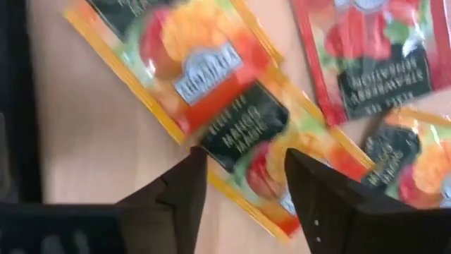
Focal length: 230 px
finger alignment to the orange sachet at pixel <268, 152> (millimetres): right: 11, up: 3
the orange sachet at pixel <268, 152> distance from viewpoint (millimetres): 113
